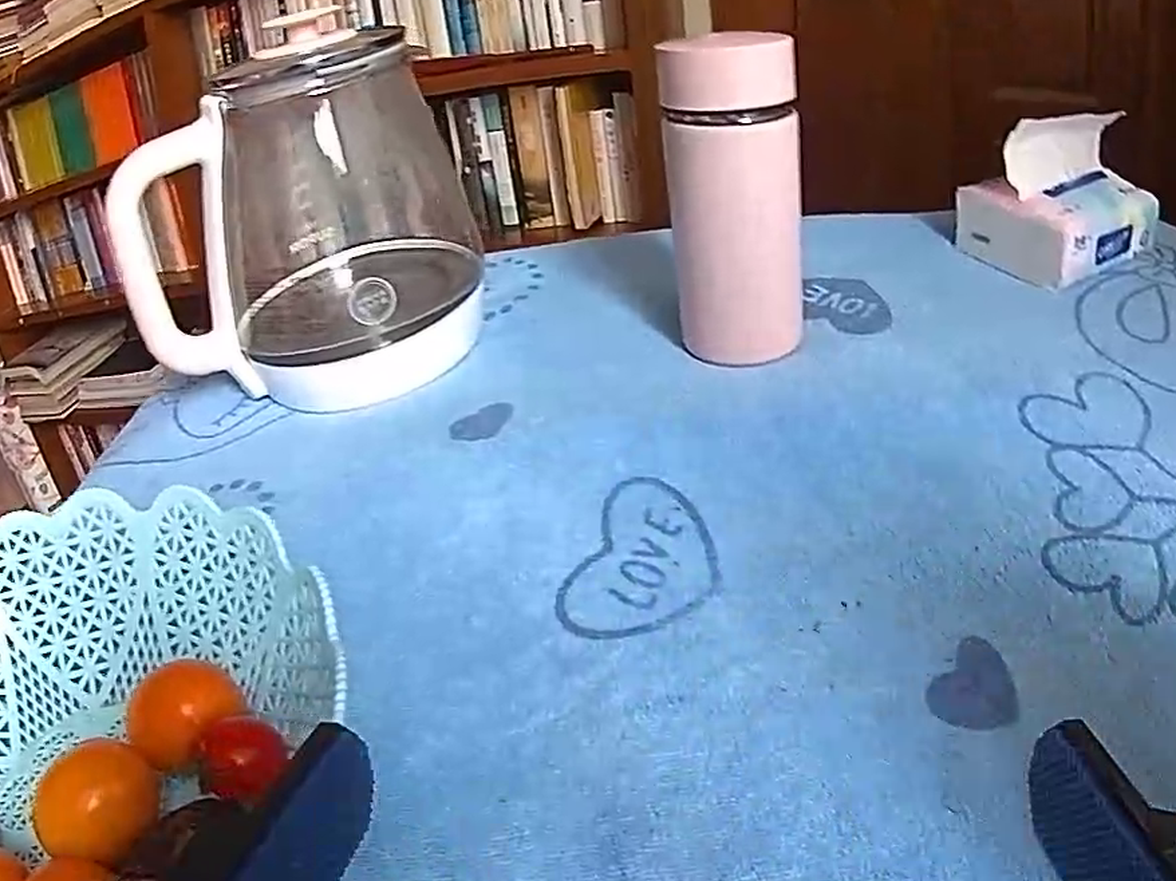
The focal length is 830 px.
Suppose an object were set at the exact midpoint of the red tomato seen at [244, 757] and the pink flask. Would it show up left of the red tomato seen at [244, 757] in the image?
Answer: No.
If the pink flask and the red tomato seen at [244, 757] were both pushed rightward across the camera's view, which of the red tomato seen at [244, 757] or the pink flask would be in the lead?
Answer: The pink flask.
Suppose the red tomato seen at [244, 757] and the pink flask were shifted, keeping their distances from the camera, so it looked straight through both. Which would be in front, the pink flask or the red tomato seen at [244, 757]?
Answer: The red tomato.
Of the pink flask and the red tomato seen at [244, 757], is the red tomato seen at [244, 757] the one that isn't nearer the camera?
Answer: No.
